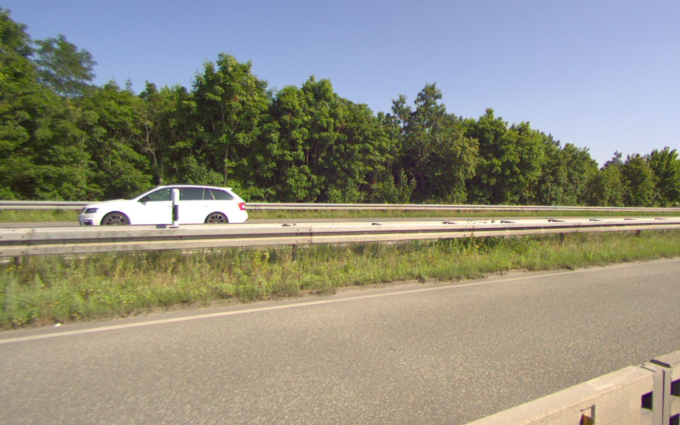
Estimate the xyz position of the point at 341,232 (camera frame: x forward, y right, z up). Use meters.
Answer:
(7.91, 0.03, -0.36)

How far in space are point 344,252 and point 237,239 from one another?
1.84 metres

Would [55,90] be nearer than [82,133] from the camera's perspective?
No

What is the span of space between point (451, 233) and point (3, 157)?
22.4m

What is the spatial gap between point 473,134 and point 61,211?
93.3 feet

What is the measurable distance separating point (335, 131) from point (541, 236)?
18203 mm

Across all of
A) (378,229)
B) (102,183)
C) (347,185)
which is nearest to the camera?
(378,229)

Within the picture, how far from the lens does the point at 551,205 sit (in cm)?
3324

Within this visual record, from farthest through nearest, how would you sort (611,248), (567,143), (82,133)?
(567,143) → (82,133) → (611,248)

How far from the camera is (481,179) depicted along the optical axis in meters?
41.7

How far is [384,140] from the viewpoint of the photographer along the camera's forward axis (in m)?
30.9

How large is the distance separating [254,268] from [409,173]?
102ft

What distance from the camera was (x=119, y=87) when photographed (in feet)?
87.8

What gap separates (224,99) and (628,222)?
1960 cm

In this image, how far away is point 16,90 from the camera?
23625 millimetres

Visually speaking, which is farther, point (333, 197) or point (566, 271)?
point (333, 197)

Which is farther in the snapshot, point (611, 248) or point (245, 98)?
point (245, 98)

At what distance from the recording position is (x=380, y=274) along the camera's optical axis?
7.20 metres

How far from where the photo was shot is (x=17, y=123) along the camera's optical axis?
21.5 metres

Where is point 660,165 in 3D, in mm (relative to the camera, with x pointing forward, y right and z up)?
(51476, 41047, 5776)

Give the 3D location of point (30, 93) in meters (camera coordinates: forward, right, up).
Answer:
(21.45, -15.14, 5.61)

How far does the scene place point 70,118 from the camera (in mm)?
21844

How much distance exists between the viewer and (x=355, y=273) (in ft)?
23.0
